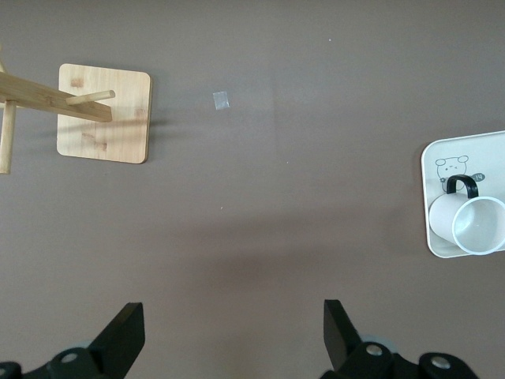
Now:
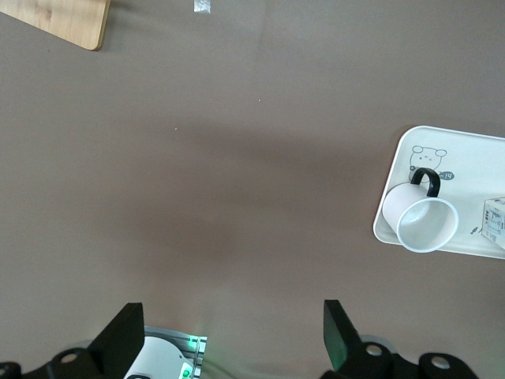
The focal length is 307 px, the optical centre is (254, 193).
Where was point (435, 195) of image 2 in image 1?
[476, 195]
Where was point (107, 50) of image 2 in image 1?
[152, 160]
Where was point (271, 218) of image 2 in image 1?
[328, 265]
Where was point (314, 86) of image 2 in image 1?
[330, 137]
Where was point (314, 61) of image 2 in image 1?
[324, 117]
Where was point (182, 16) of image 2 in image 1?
[208, 116]
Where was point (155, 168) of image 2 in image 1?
[210, 248]
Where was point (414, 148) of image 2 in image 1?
[437, 162]
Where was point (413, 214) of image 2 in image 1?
[462, 221]
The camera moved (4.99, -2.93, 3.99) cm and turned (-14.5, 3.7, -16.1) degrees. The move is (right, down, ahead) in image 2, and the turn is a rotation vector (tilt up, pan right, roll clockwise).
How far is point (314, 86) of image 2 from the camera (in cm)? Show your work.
In image 1: (330, 137)
Lens distortion: small
With the camera's turn undone = (330, 137) rotated by (14.5, -3.7, 16.1) degrees = (339, 76)
Parallax in x = 339 - 314 = 25 px
Pixels from centre = 339 - 254 = 85 px
Depth = (focal length × move right - pixels from centre × move ahead) / parallax = (307 × 4.99 - 85 × 3.99) / 25 = (1531.93 - 339.15) / 25 = 1192.78 / 25 = 47.7 cm
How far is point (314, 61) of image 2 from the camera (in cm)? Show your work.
In image 1: (324, 117)
Lens distortion: small
With the camera's turn undone = (324, 117) rotated by (14.5, -3.7, 16.1) degrees = (340, 53)
Parallax in x = 340 - 314 = 26 px
Pixels from centre = 340 - 254 = 86 px
Depth = (focal length × move right - pixels from centre × move ahead) / parallax = (307 × 4.99 - 86 × 3.99) / 26 = (1531.93 - 343.14) / 26 = 1188.79 / 26 = 45.7 cm
